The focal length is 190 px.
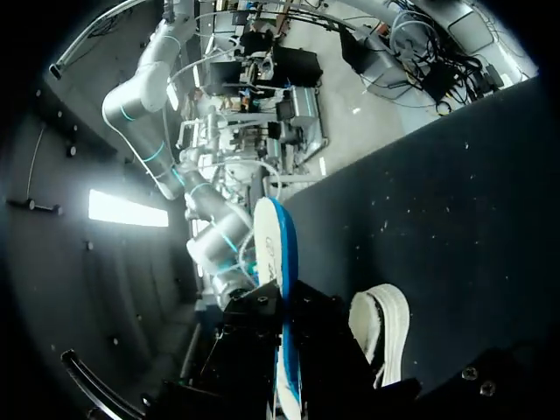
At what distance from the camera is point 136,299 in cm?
234.4

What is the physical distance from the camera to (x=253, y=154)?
379.3 cm

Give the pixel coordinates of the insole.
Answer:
[277,281]

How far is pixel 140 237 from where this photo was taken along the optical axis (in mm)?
2897

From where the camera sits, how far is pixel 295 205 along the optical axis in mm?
586

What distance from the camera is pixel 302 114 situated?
1655 millimetres

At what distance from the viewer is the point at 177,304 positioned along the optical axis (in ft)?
13.510

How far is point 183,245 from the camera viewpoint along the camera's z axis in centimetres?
472.9

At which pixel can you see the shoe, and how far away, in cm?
[382, 329], 16.6 cm

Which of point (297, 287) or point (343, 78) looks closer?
point (297, 287)

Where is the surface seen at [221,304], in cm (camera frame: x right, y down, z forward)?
(-13.5, 19.1, 34.8)

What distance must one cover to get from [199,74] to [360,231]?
5598 millimetres

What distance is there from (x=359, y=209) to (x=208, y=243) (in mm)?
321

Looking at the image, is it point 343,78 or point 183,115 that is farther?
point 183,115

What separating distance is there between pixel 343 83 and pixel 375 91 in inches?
31.42

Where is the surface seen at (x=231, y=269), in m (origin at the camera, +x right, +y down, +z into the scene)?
(-0.129, 0.131, 0.421)

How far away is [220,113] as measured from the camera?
1.651m

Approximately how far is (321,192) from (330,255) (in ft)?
0.458

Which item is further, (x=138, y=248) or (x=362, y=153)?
(x=138, y=248)
